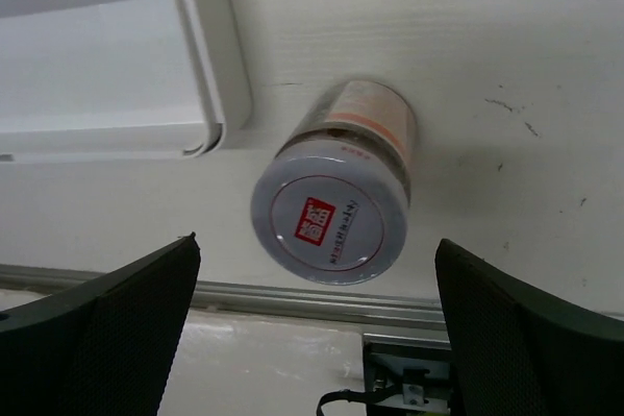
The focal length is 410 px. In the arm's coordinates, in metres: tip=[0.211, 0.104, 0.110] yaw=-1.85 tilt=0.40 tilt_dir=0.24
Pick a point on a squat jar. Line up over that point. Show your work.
Squat jar: at (333, 201)
Spot straight below the gripper: (322, 233)
Error right in the picture ≈ 0.005 m
Error up in the picture ≈ 0.015 m
Picture right, in the arm's axes = (cos(yaw), sin(yaw)) = (cos(-1.85), sin(-1.85)) = (-0.276, -0.961)
Picture up, in the arm's axes = (-sin(yaw), cos(yaw)) = (0.961, -0.276)
Move = error right · picture right + error up · picture up = 0.005 · (-0.276, -0.961) + 0.015 · (0.961, -0.276) = (0.013, -0.009) m
Target = tip + move = (0.211, 0.104) + (0.013, -0.009) = (0.224, 0.095) m
Distance to move = √(0.013² + (-0.009)²) = 0.016 m
Lined up to begin with (within 0.02 m)? 0.016 < 0.02, so yes
